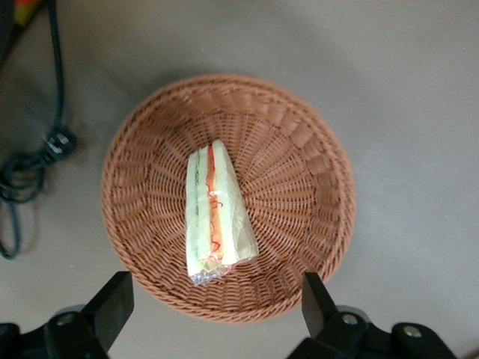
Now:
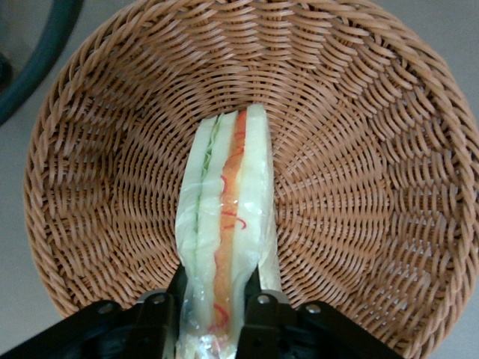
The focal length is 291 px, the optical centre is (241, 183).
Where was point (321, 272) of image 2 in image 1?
[278, 232]
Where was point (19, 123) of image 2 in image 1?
[86, 168]
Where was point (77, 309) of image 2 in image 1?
[139, 271]
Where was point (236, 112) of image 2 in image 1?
[207, 146]
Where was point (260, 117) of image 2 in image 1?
[220, 147]
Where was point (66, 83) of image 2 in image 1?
[115, 147]
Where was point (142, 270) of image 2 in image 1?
[172, 246]
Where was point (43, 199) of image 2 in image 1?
[111, 211]
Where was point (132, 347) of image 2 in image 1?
on the gripper
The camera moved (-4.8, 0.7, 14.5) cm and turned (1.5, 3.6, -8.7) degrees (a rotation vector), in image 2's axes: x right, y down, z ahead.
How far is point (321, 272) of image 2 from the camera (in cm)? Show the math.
Same point in image 1: (278, 232)
Lens distortion: small
Corrected for the turn = (278, 232) rotated by (-1.5, -3.6, 8.7) degrees = (251, 243)
Disparity in x = 251 - 321 = -70 px
Pixels from centre = 251 - 241 = 10 px
Depth = (focal length * move right - pixels from centre * move ahead) / disparity = (291 * (-4.8) - 10 * 14.5) / (-70) = (-1396.8 - 145) / (-70) = -1541.8 / (-70) = 22.0 cm
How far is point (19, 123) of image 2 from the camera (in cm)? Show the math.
Same point in image 1: (86, 168)
Lens distortion: small
Corrected for the turn = (86, 168) rotated by (-1.5, -3.6, 8.7) degrees = (66, 150)
Disparity in x = 66 - 19 = 47 px
Pixels from centre = 66 - 241 = -175 px
Depth = (focal length * move right - pixels from centre * move ahead) / disparity = (291 * (-4.8) - (-175) * 14.5) / 47 = (-1396.8 - (-2537.5)) / 47 = 1140.7 / 47 = 24.3 cm
